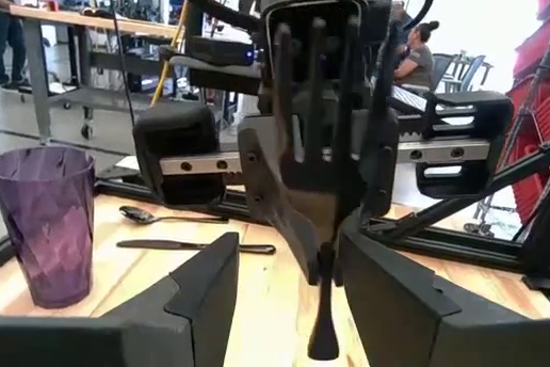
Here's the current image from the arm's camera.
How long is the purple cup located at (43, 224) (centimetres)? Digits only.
17.0
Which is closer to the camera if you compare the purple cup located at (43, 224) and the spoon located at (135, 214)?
purple cup
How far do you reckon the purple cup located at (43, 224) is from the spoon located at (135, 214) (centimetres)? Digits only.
21.5
